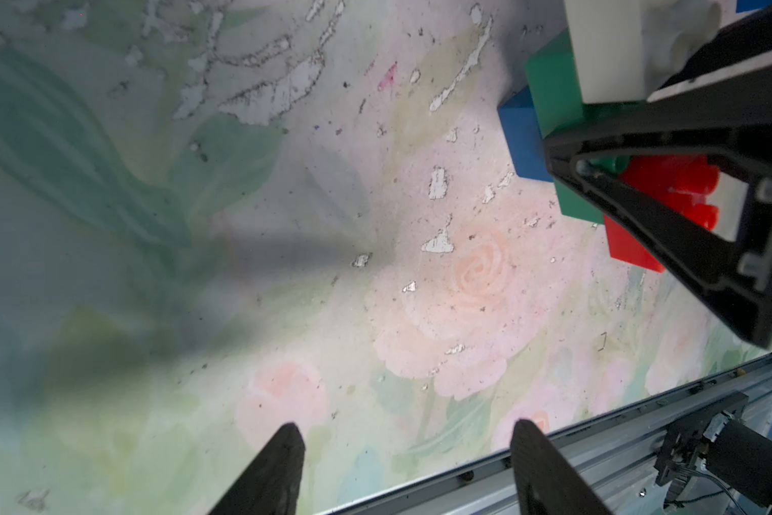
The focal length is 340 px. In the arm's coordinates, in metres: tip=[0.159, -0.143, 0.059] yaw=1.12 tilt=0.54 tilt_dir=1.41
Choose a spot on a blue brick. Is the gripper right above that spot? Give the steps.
Blue brick: pixel (517, 132)
Going straight down, the gripper lands at: (347, 335)
Error right in the picture ~ 0.075 m
Error up in the picture ~ 0.070 m
Picture right, in the arm's axes = (cos(yaw), sin(yaw)) = (cos(1.12), sin(1.12)) = (0.436, 0.900)
Picture up, in the arm's axes = (-sin(yaw), cos(yaw)) = (-0.900, 0.436)
Move = error right * picture right + error up * picture up = 0.075 * (0.436, 0.900) + 0.070 * (-0.900, 0.436) = (-0.030, 0.098) m
New position = tip + move = (0.159, -0.143) + (-0.030, 0.098) = (0.129, -0.045) m
Distance to move = sqrt((-0.030)**2 + 0.098**2) = 0.102 m
Lined up (within 0.02 m)? 0.102 >= 0.02, so no
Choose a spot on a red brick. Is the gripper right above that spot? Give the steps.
Red brick: pixel (668, 191)
Going straight down, the gripper lands at: (347, 335)
Error right in the picture ~ 0.096 m
Error up in the picture ~ 0.053 m
Picture right, in the arm's axes = (cos(yaw), sin(yaw)) = (cos(1.12), sin(1.12)) = (0.436, 0.900)
Picture up, in the arm's axes = (-sin(yaw), cos(yaw)) = (-0.900, 0.436)
Move = error right * picture right + error up * picture up = 0.096 * (0.436, 0.900) + 0.053 * (-0.900, 0.436) = (-0.006, 0.110) m
New position = tip + move = (0.159, -0.143) + (-0.006, 0.110) = (0.153, -0.033) m
Distance to move = sqrt((-0.006)**2 + 0.110**2) = 0.110 m
Lined up (within 0.02 m)? 0.110 >= 0.02, so no
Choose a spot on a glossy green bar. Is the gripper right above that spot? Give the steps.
Glossy green bar: pixel (554, 85)
Going straight down, the gripper lands at: (347, 335)
Error right in the picture ~ 0.069 m
Error up in the picture ~ 0.085 m
Picture right, in the arm's axes = (cos(yaw), sin(yaw)) = (cos(1.12), sin(1.12)) = (0.436, 0.900)
Picture up, in the arm's axes = (-sin(yaw), cos(yaw)) = (-0.900, 0.436)
Move = error right * picture right + error up * picture up = 0.069 * (0.436, 0.900) + 0.085 * (-0.900, 0.436) = (-0.046, 0.099) m
New position = tip + move = (0.159, -0.143) + (-0.046, 0.099) = (0.113, -0.044) m
Distance to move = sqrt((-0.046)**2 + 0.099**2) = 0.109 m
Lined up (within 0.02 m)? 0.109 >= 0.02, so no
